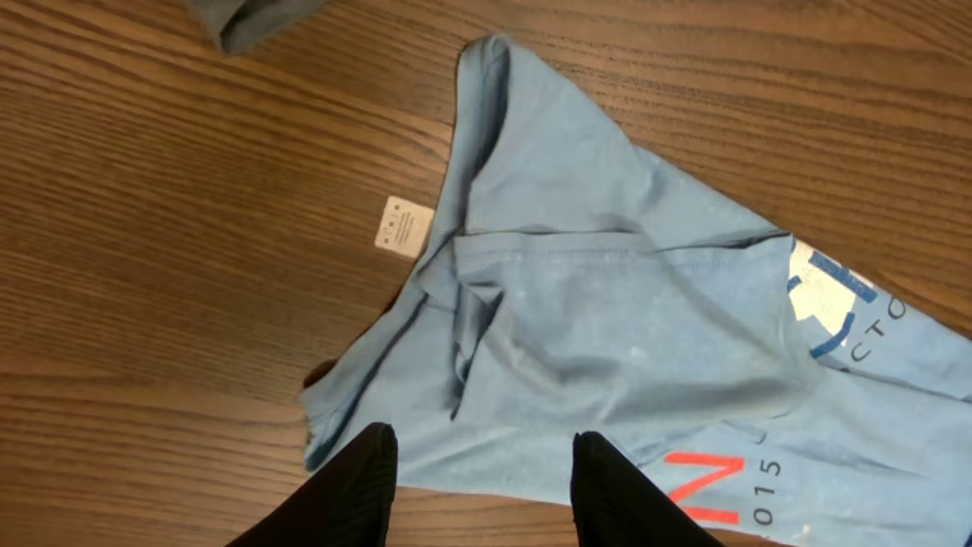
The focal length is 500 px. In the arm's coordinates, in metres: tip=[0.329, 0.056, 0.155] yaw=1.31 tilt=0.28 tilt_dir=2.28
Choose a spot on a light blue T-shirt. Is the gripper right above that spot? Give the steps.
Light blue T-shirt: pixel (615, 310)
Spot straight below the gripper: (435, 269)
Error right in the picture ≈ 0.100 m
Error up in the picture ≈ -0.026 m
Picture right, in the arm's axes = (cos(yaw), sin(yaw)) = (cos(1.31), sin(1.31)) = (0.258, 0.966)
Picture up, in the arm's axes = (-sin(yaw), cos(yaw)) = (-0.966, 0.258)
Move = error right × picture right + error up × picture up = 0.100 × (0.258, 0.966) + (-0.026) × (-0.966, 0.258) = (0.051, 0.090) m
Target = tip + move = (0.329, 0.056) + (0.051, 0.090) = (0.380, 0.146) m
Length of the move = √(0.051² + 0.090²) = 0.103 m
Lined up (within 0.02 m)? 0.103 ≥ 0.02, so no
